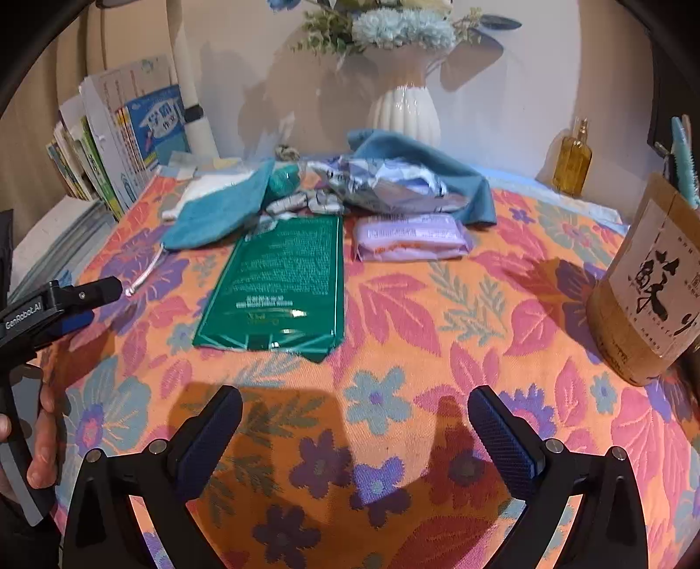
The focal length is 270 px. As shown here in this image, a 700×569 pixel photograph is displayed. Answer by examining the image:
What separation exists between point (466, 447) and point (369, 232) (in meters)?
0.15

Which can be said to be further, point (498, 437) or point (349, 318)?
point (349, 318)

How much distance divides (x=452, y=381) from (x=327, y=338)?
72 millimetres

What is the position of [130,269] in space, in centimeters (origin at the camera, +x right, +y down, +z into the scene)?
(-24.4, -4.4, 21.8)

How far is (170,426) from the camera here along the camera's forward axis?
0.385 ft

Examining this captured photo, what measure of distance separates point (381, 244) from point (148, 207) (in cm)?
36.7

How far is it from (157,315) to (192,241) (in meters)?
0.08

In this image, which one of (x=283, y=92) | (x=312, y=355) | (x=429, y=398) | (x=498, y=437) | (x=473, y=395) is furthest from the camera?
(x=283, y=92)

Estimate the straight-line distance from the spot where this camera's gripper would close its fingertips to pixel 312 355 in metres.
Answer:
0.03

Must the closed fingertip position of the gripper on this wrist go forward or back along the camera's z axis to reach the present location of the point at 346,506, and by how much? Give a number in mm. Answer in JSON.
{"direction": "back", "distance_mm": 35}

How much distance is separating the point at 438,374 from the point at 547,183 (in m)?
0.41

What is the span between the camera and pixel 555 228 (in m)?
0.22

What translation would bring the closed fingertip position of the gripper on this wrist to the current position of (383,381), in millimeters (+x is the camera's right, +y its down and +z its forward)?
(14, 0, 4)

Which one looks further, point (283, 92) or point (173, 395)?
point (283, 92)

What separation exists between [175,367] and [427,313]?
0.537ft

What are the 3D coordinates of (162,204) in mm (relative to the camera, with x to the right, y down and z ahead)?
(-281, -155, 300)

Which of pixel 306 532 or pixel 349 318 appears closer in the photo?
pixel 306 532

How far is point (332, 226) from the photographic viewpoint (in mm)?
211

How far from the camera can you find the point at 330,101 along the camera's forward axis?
0.33m

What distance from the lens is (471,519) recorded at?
0.08 meters

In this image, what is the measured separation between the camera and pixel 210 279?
19.5cm

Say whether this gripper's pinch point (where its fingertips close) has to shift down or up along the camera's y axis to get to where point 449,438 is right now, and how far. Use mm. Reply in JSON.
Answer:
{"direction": "down", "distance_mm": 24}

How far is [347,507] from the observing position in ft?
0.31

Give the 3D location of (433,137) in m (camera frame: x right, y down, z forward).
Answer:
(0.092, -0.198, 0.254)

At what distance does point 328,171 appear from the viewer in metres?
0.22

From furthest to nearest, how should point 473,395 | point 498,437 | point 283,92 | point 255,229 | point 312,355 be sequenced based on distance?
point 283,92 → point 255,229 → point 312,355 → point 473,395 → point 498,437

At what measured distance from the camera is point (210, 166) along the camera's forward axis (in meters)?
0.35
